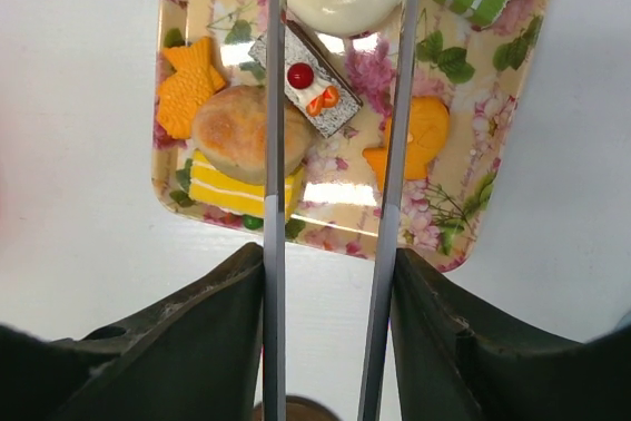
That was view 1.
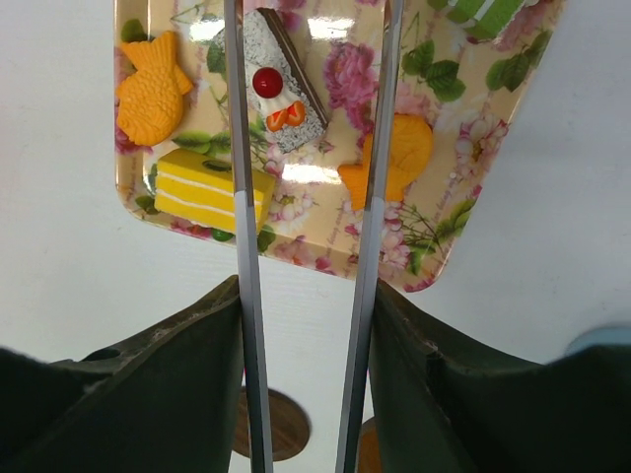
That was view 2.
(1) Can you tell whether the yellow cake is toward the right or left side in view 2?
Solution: left
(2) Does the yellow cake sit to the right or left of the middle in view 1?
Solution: left
